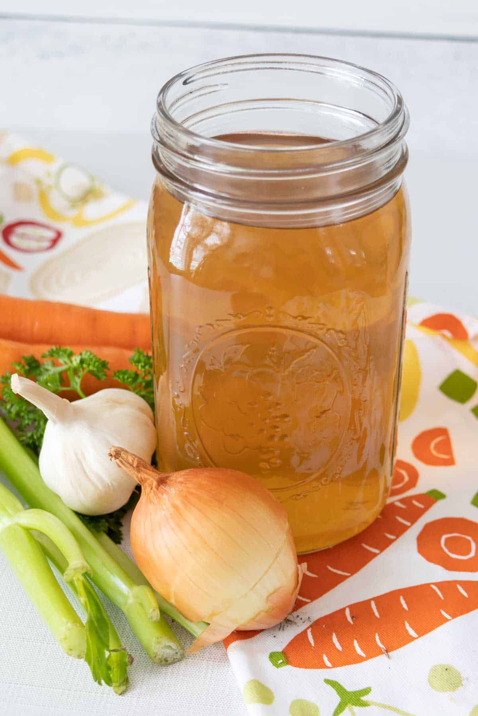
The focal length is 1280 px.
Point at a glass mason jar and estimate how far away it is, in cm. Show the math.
Location: (281, 280)
Edge pixels: (267, 54), (299, 548)
Span in pixels = sqrt((299 - 267)^2 + (548 - 54)^2) = 495 px
Physical span ≈ 18.2 cm
Depth = focal length * physical span / span in pixels = 1280 * 18.2 / 495 = 47.1 cm
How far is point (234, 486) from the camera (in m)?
0.46
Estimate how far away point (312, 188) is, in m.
0.43
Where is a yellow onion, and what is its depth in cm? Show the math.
Location: (213, 546)
Edge pixels: (120, 447), (281, 619)
Span in pixels = sqrt((281 - 120)^2 + (619 - 447)^2) = 236 px
Physical span ≈ 8.4 cm
Depth = focal length * physical span / span in pixels = 1280 * 8.4 / 236 = 45.6 cm
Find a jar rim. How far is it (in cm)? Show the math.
Location: (282, 162)
Edge pixels: (153, 135), (405, 143)
Span in pixels = sqrt((405 - 153)^2 + (143 - 135)^2) = 252 px
Physical span ≈ 8.8 cm
Depth = focal length * physical span / span in pixels = 1280 * 8.8 / 252 = 44.7 cm
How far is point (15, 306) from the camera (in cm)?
60.9
